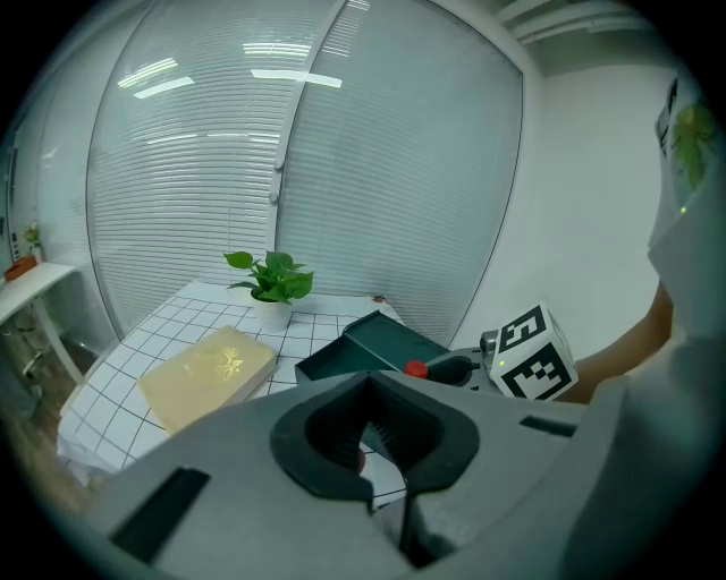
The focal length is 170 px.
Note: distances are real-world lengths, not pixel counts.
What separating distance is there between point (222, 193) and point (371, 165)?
0.529 meters

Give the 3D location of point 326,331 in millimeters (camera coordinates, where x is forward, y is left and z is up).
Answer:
(460, 106, -116)

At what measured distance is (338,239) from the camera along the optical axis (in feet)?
2.040

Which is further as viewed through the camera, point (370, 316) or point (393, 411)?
point (370, 316)

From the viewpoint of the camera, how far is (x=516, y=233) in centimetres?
70.6

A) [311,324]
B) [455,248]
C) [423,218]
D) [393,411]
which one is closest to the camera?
[393,411]

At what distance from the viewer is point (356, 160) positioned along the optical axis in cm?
51.3

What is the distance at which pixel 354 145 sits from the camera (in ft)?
1.601

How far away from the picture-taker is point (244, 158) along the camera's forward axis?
1.353ft

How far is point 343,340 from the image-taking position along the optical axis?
1.214 feet

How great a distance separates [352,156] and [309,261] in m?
0.409

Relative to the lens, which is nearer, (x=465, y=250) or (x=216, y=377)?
(x=216, y=377)

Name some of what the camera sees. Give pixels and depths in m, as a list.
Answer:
- box [354,354]: 0.365 m

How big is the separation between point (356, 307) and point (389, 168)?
53.4 cm

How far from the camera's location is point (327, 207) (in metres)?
0.563

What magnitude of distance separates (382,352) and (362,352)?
43mm

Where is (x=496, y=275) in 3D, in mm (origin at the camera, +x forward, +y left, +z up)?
(826, -742, 78)

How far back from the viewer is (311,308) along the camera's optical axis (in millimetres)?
551
